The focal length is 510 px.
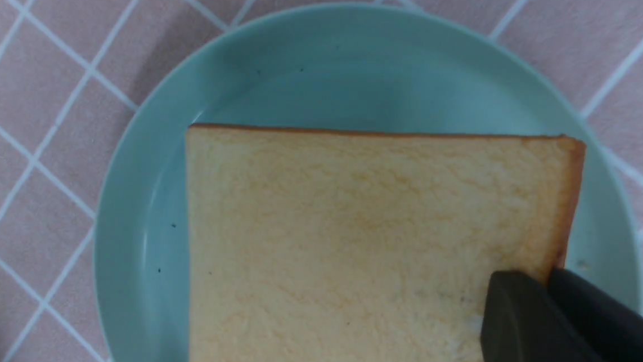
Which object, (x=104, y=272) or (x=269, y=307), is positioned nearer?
(x=269, y=307)

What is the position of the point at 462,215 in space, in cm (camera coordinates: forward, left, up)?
(11.1, -3.1, -0.8)

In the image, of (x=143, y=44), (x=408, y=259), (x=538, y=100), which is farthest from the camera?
(x=143, y=44)

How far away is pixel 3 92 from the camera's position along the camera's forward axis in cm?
23.4

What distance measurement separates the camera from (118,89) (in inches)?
8.64

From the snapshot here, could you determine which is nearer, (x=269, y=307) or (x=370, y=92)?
(x=269, y=307)

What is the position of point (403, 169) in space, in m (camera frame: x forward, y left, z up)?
(0.113, -0.018, 0.003)

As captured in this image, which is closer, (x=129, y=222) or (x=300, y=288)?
(x=300, y=288)

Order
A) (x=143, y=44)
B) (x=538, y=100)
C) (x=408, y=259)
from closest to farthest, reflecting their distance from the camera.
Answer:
(x=408, y=259), (x=538, y=100), (x=143, y=44)

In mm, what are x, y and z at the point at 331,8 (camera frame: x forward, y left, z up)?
(170, -3, 58)

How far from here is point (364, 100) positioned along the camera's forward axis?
188 millimetres

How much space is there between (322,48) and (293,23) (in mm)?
13

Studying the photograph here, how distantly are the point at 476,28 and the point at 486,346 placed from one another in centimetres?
11.9

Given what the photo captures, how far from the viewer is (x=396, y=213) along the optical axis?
0.115 m

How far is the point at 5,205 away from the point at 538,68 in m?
0.231

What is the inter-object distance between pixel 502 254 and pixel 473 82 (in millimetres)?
81

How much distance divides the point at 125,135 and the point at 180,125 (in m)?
0.021

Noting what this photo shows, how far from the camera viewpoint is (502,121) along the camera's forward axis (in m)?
0.173

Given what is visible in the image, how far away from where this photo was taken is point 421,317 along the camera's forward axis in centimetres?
11.7

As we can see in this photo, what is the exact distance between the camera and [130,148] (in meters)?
0.205

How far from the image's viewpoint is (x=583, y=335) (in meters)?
0.091

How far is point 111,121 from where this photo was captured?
0.722 feet

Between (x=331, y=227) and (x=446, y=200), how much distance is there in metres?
0.027
